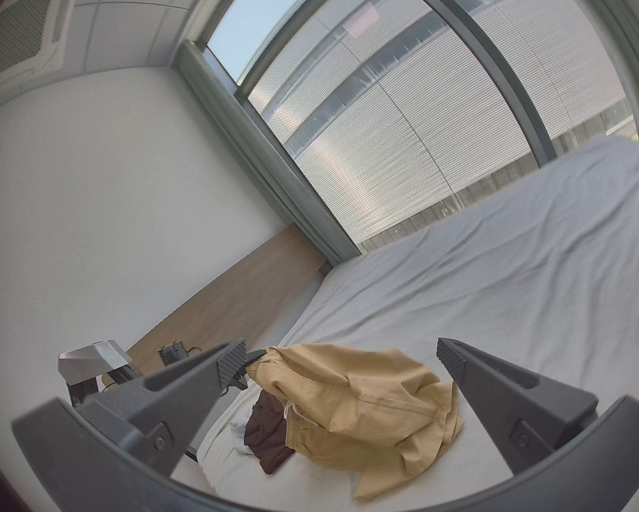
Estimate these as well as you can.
When the point at 303,191 and the point at 344,126 are compared by camera distance, the farther is the point at 303,191.
As far as I can tell, the point at 465,219 is 84 cm from the camera.
A straight line from the point at 303,191 to the point at 402,167 would be 69 cm long.
The scene depth at the point at 473,328 is 40 cm.
